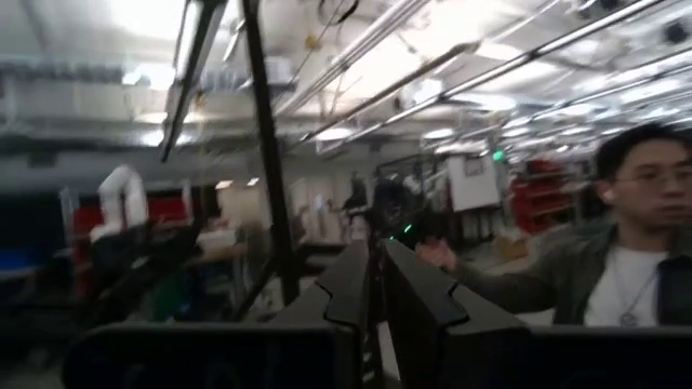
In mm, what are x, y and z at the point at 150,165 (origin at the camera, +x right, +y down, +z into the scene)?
(-2610, -432, 4590)

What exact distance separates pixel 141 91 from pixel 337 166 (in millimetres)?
2701

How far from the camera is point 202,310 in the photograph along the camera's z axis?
2880 millimetres

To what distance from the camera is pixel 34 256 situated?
149.00 inches

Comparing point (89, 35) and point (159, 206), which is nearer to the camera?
point (89, 35)

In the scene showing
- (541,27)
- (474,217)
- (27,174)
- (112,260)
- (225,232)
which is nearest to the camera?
(112,260)

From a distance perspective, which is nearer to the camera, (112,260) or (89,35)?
(112,260)

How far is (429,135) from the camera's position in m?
5.365

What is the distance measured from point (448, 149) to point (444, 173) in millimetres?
379

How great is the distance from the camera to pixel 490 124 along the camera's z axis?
17.541 ft

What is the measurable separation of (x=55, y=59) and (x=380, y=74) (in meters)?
3.363

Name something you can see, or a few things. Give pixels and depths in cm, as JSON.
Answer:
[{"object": "person", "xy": [621, 259], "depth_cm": 81.8}]

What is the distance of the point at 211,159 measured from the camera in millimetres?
4669

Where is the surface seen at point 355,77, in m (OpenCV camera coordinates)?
(0.080, -1.493, 4.304)

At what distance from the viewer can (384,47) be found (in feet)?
12.217

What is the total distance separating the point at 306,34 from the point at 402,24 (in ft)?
3.149

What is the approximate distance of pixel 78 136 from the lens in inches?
165.75

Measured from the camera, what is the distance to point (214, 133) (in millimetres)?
4677
